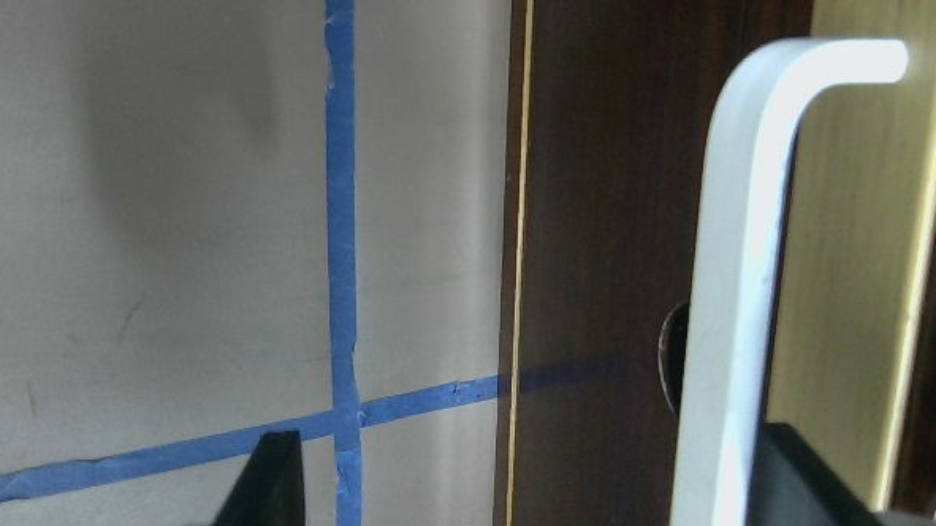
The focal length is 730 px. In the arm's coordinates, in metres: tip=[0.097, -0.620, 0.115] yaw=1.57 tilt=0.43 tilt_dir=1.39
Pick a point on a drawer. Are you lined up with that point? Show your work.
Drawer: at (635, 116)
Spot straight below the gripper: (366, 285)
Error right in the picture ≈ 0.058 m
Error up in the picture ≈ 0.065 m
Picture right, in the arm's axes = (cos(yaw), sin(yaw)) = (cos(1.57), sin(1.57)) = (0.001, 1.000)
Picture up, in the arm's axes = (-sin(yaw), cos(yaw)) = (-1.000, 0.001)
Move = error right * picture right + error up * picture up = 0.058 * (0.001, 1.000) + 0.065 * (-1.000, 0.001) = (-0.065, 0.058) m
New position = tip + move = (0.097, -0.620) + (-0.065, 0.058) = (0.032, -0.562) m
Distance to move = sqrt((-0.065)^2 + 0.058^2) = 0.087 m
Lined up (within 0.02 m)? 0.087 >= 0.02, so no
